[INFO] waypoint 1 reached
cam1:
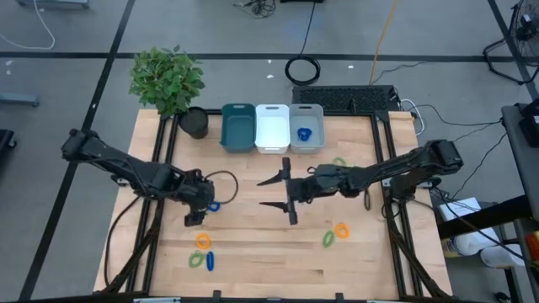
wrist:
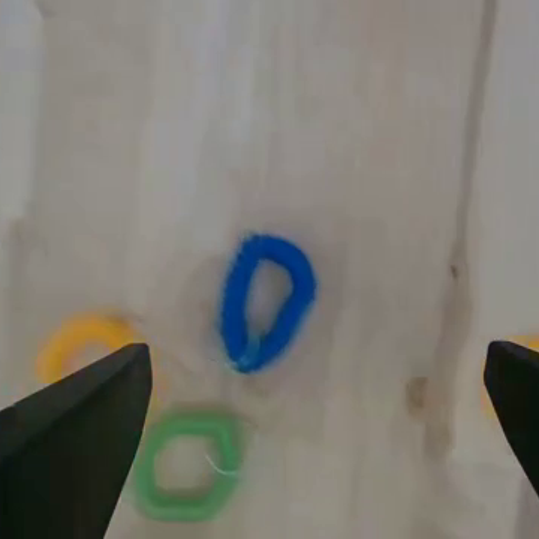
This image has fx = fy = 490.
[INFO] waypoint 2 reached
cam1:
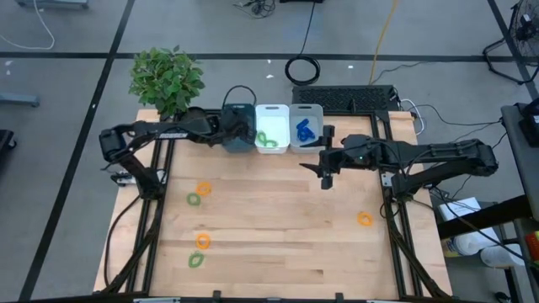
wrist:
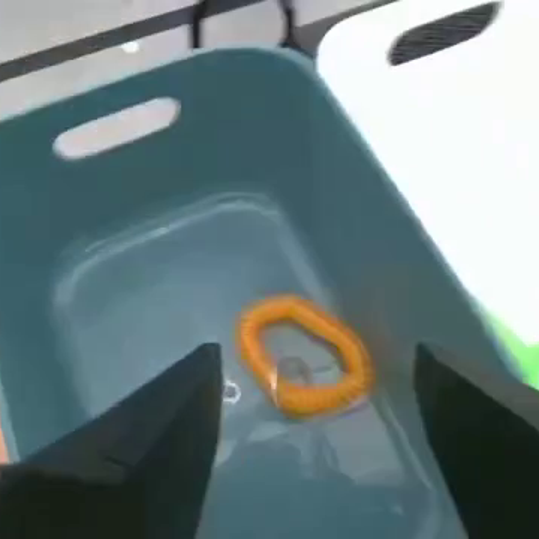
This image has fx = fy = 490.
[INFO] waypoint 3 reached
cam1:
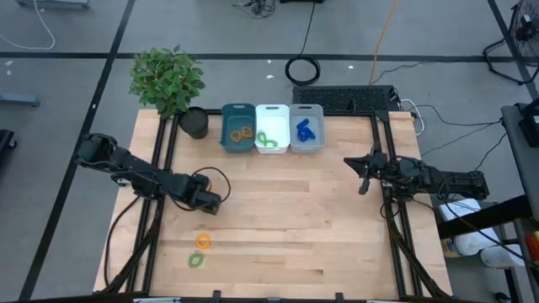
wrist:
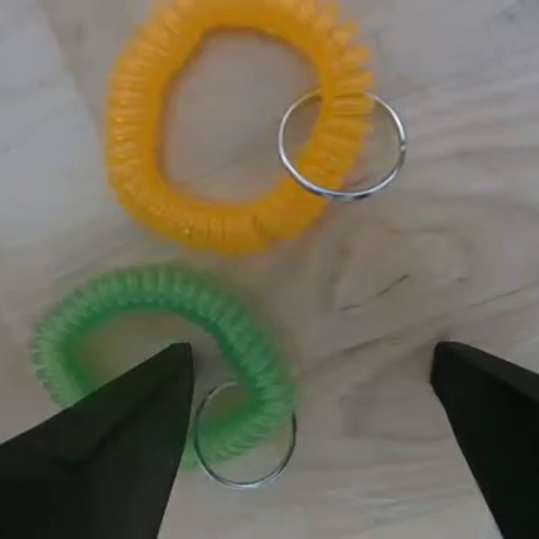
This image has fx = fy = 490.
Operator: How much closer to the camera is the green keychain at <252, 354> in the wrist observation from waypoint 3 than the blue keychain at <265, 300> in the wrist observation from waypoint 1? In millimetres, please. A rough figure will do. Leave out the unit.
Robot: 115
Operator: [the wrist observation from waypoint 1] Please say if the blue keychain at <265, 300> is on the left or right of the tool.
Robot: left
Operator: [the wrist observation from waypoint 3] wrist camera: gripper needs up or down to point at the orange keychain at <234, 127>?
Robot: up
